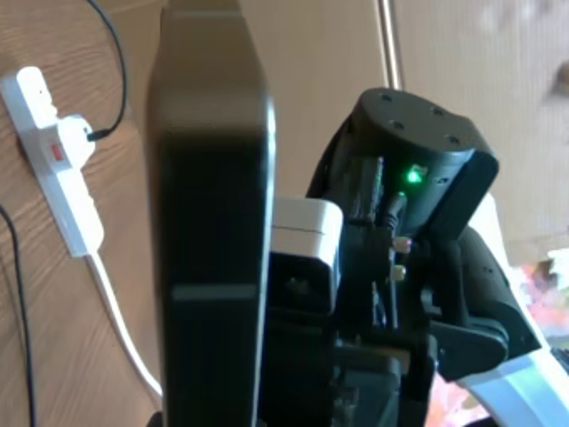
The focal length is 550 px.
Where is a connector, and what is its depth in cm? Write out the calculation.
Pixel: (54, 135)
Edge pixels: (26, 67), (101, 241)
Apparent size = sqrt((101 - 26)**2 + (241 - 67)**2) = 189 px
True size ~ 20.2 cm
Depth = focal length * true size / apparent size = 550 * 20.2 / 189 = 58.8 cm
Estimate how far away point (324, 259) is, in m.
0.174
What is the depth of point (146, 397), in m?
0.742
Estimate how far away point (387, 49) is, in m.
0.863
